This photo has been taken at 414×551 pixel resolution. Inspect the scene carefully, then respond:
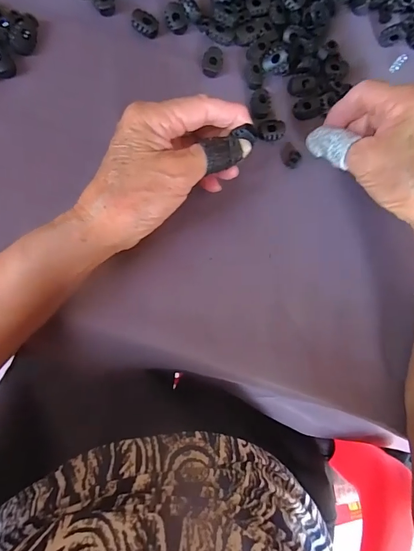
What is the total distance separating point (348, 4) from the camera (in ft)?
1.072

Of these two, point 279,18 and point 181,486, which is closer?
point 181,486

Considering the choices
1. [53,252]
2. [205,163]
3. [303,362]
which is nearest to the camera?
[53,252]

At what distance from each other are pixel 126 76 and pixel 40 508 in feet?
1.101

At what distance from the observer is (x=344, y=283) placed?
0.302m

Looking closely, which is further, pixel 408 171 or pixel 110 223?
pixel 408 171

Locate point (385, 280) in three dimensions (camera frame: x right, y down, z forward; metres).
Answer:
(0.150, 0.004, 0.305)

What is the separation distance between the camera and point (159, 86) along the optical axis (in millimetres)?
304

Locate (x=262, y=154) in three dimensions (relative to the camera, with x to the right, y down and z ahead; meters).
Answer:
(0.046, -0.101, 0.305)

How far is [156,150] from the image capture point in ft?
0.729

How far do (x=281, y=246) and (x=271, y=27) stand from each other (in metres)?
0.188

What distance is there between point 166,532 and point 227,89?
0.327 meters

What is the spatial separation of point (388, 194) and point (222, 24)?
0.193 m

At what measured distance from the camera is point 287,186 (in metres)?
0.306

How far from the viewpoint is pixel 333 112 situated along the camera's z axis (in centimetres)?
29.1

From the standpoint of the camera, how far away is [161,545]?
0.212 meters

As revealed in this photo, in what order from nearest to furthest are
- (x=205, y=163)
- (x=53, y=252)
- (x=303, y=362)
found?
(x=53, y=252)
(x=205, y=163)
(x=303, y=362)

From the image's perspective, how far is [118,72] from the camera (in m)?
0.298

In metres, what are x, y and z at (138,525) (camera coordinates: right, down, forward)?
(-0.041, 0.149, 0.217)

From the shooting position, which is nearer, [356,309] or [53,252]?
[53,252]

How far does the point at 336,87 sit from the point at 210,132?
0.130 meters

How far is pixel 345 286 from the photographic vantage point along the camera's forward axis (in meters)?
0.302

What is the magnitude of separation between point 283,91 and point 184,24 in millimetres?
97
